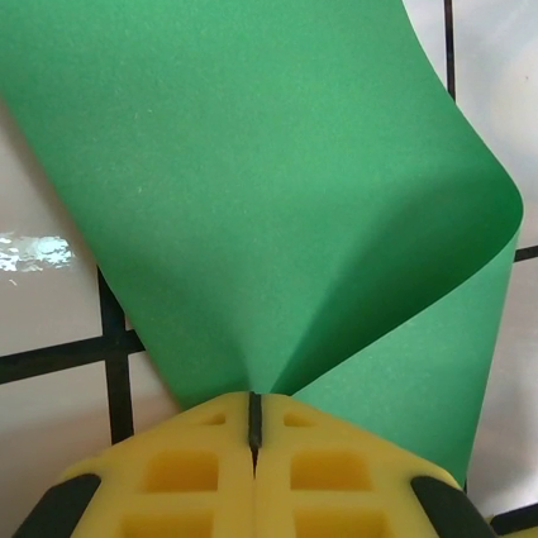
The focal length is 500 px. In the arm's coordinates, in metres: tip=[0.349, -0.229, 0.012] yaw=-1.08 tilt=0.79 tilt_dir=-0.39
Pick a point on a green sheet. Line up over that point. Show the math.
Green sheet: pixel (296, 218)
Going straight down, the gripper lands at: (245, 415)
Gap right in the picture ≈ 0.011 m
Gap up in the picture ≈ 0.038 m
Picture right, in the arm's axes = (cos(yaw), sin(yaw)) = (cos(-1.08), sin(-1.08)) = (0.471, -0.882)
Picture up, in the arm's axes = (-sin(yaw), cos(yaw)) = (0.882, 0.471)
Move = gap right × picture right + gap up × picture up = 0.011 × (0.471, -0.882) + 0.038 × (0.882, 0.471) = (0.039, 0.008) m
Goal = tip + move = (0.349, -0.229) + (0.039, 0.008) = (0.388, -0.221) m
Distance to move = √(0.039² + 0.008²) = 0.040 m
Lined up already (within 0.02 m)? 0.040 ≥ 0.02, so no
